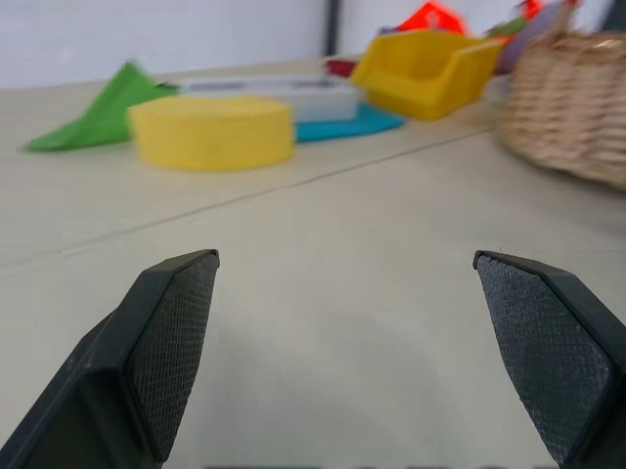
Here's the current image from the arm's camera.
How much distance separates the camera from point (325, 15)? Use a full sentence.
Relative to the camera, point (325, 15) sits at a depth of 35.7 in.
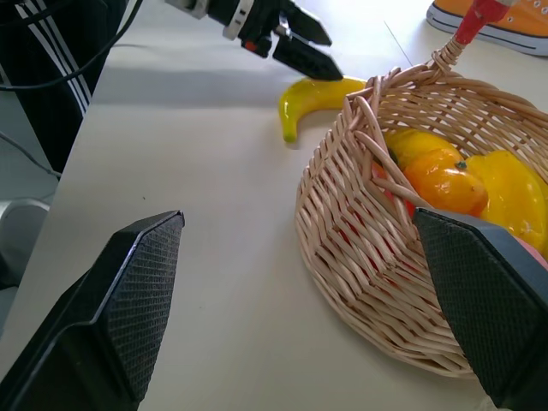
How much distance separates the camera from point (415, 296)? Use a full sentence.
Relative to the camera, point (415, 296) sits at a depth of 6.6 in.
